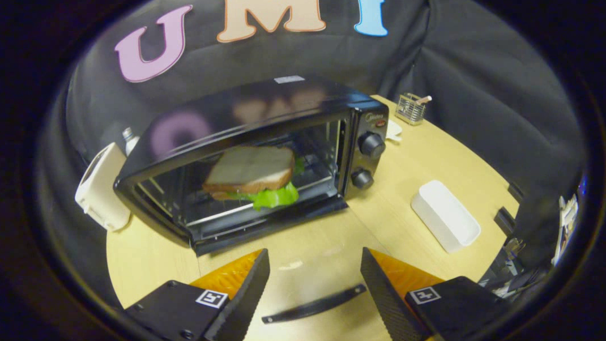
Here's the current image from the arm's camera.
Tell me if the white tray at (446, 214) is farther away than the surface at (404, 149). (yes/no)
No.
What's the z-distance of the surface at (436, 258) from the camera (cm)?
20.4 cm.
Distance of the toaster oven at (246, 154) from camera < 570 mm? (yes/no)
Yes.
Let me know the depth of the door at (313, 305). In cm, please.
18.0 cm.
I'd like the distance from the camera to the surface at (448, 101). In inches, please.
27.0 in.
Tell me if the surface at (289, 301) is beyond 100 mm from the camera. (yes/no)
Yes.
